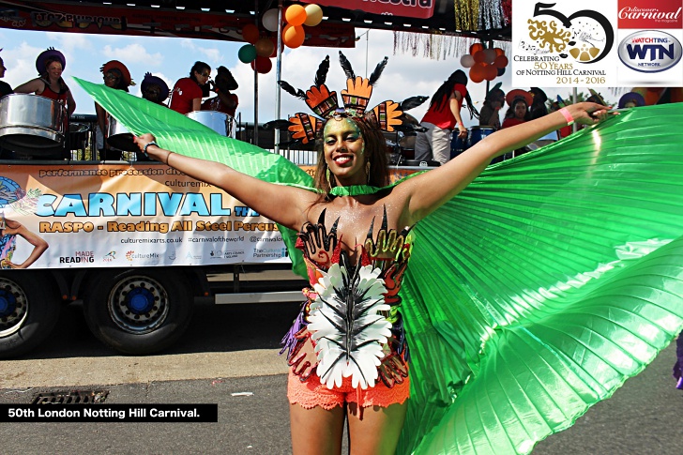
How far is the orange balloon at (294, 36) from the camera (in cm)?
631.2
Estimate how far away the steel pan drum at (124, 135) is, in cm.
536.7
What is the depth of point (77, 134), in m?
6.145
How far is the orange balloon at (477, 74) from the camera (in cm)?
925.0
